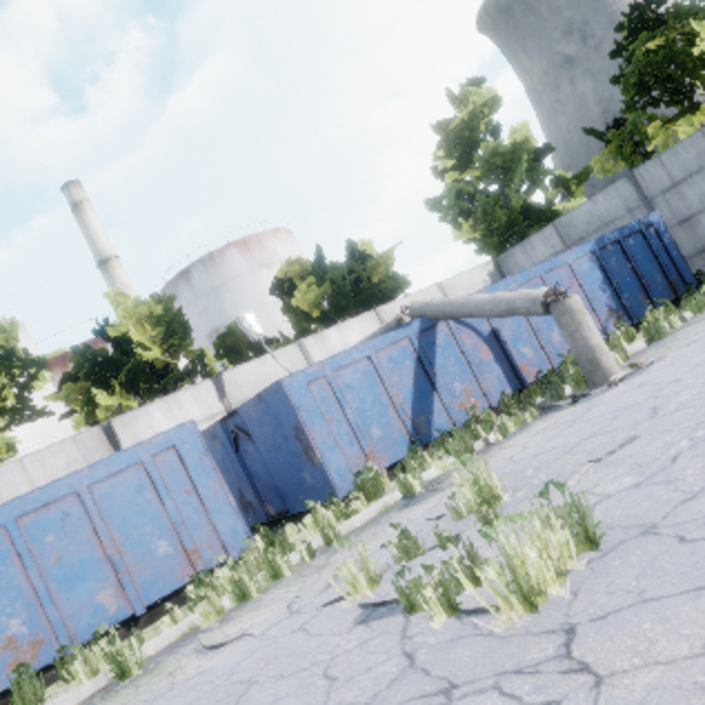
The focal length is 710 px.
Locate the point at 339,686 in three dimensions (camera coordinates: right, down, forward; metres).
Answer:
(-0.10, 1.96, 4.10)

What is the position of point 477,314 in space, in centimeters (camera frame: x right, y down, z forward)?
(202, -60, 1233)

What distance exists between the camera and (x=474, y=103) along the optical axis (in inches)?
1038

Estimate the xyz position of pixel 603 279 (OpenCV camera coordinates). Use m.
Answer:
(5.40, -1.56, 16.44)

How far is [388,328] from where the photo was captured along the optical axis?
14111 mm

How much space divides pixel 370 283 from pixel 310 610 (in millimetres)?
21095

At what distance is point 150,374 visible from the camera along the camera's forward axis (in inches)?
715

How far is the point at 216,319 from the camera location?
55.9 metres

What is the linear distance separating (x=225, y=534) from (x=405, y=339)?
4905 millimetres

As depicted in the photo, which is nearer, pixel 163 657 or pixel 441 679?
pixel 441 679

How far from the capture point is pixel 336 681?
418 cm

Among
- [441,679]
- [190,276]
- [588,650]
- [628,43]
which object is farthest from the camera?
[190,276]

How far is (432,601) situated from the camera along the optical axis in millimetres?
4791

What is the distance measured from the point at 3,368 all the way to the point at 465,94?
18394mm

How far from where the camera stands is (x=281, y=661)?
5057 mm

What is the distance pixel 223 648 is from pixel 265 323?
50.0m

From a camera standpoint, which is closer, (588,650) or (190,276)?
(588,650)

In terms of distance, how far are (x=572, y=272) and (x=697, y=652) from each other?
45.3ft

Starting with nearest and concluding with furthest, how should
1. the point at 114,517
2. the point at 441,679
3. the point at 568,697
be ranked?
the point at 568,697
the point at 441,679
the point at 114,517

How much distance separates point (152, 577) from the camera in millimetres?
9283

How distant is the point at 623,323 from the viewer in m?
15.8

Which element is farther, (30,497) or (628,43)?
(628,43)

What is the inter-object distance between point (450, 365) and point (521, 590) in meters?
9.49
